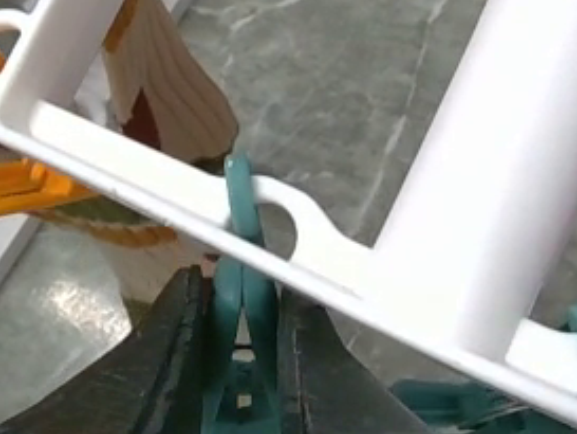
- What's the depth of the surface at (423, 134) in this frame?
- ~56.6 cm
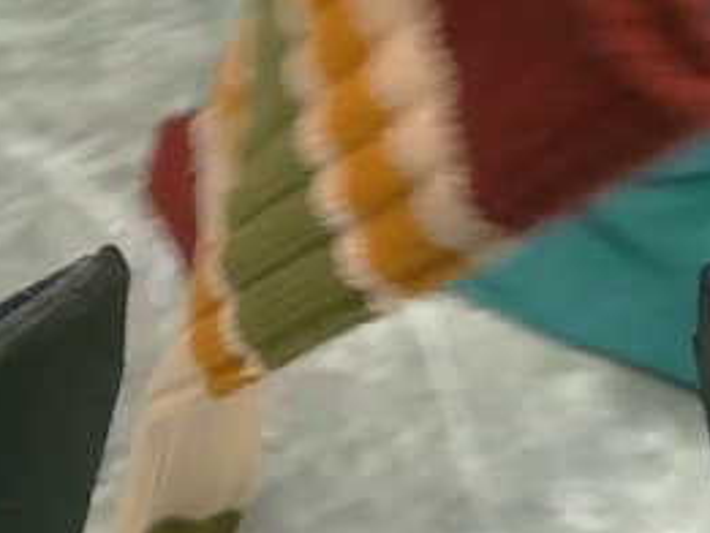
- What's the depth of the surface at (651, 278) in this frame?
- ~48.6 cm
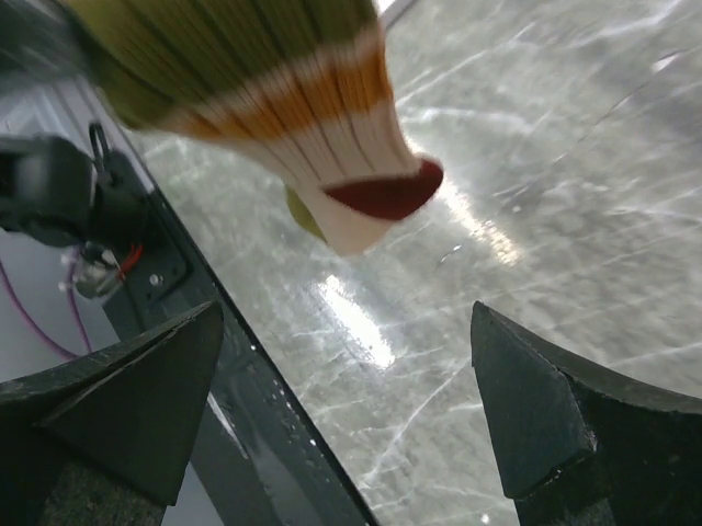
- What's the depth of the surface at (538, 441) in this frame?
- ~9.1 cm
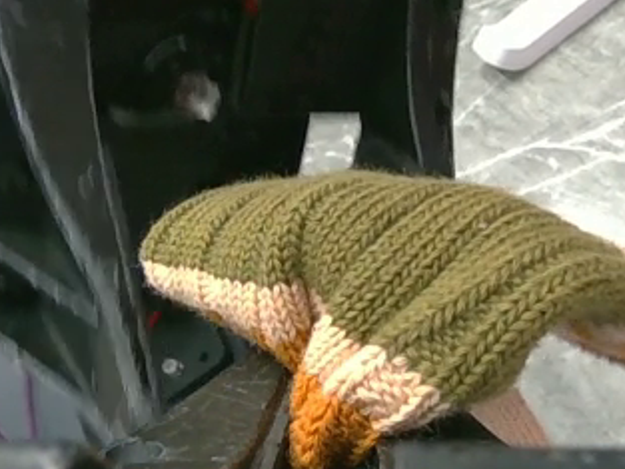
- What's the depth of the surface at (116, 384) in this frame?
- ~16.4 cm
